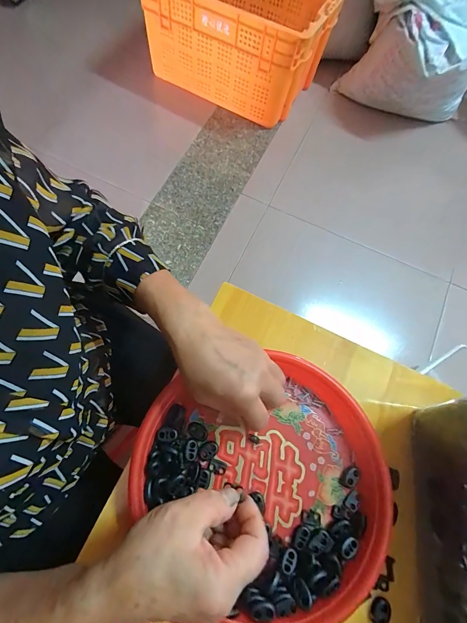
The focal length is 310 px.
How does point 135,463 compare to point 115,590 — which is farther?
point 135,463

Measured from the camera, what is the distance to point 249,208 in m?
1.083

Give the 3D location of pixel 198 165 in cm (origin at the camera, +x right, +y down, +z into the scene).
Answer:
(-13.2, -52.1, 108.0)

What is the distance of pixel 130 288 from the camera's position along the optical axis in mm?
291

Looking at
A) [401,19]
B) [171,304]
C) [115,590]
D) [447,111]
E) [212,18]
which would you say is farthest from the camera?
[447,111]

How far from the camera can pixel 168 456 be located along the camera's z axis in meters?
0.297

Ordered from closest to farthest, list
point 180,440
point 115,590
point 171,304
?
1. point 115,590
2. point 171,304
3. point 180,440

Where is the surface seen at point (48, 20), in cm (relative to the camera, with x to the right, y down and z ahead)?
(-87.9, -137.4, 133.7)

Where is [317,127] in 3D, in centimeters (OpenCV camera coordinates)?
(36.3, -82.5, 140.9)

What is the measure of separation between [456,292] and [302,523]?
992 mm

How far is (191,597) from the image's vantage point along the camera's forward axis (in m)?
0.179

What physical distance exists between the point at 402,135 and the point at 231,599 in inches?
61.42

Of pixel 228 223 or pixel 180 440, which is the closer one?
pixel 180 440

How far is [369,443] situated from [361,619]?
14.8 cm

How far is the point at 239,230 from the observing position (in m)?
1.139

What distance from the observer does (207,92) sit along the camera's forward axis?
3.787 ft

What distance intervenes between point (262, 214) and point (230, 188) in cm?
14.4

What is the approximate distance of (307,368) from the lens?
33.4 centimetres

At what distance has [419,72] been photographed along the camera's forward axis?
106.7 centimetres

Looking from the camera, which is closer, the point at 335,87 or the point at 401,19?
the point at 401,19

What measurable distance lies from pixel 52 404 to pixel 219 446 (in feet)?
0.557

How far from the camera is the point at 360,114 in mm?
1304

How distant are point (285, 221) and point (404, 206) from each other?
27.63 inches
